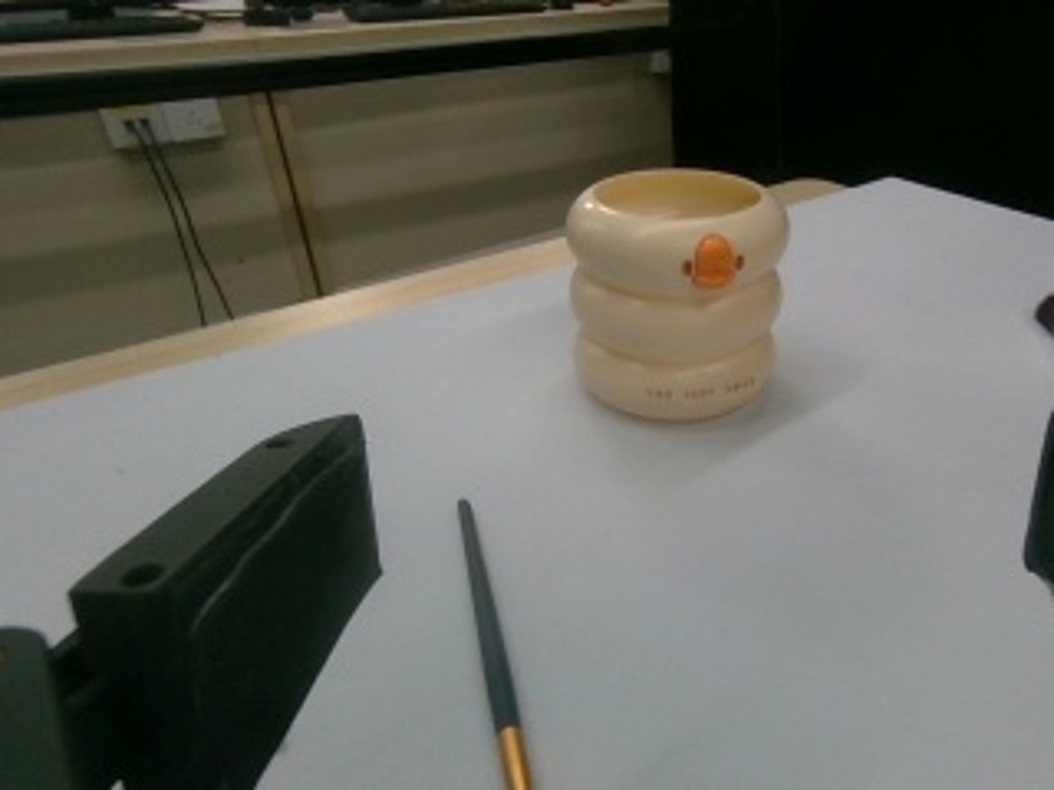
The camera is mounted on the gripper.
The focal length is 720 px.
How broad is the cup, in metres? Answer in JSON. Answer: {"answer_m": 0.098}
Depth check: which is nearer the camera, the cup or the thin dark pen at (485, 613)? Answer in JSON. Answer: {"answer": "thin dark pen"}
